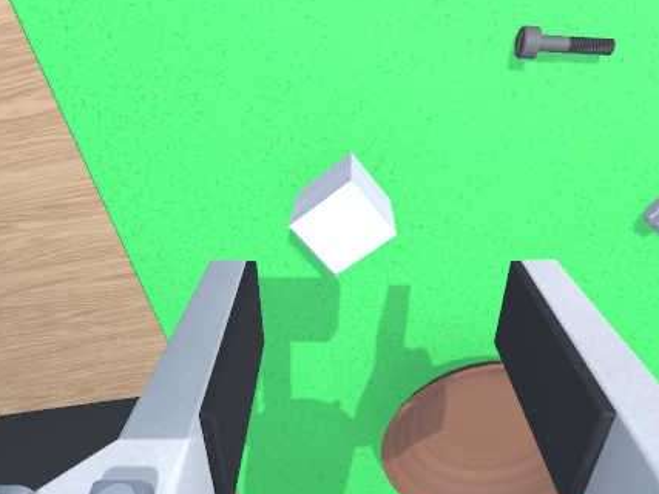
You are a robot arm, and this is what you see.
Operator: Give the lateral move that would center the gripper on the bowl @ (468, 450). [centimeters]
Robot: Right 6.7 cm.
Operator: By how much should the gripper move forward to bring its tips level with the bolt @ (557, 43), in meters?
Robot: 0.100 m.
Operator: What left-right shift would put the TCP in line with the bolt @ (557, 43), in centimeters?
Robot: Right 7.1 cm.
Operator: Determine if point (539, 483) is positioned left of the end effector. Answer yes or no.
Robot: No.
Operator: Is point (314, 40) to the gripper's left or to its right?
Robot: Left.
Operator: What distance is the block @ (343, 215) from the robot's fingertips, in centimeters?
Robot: 7.4 cm.
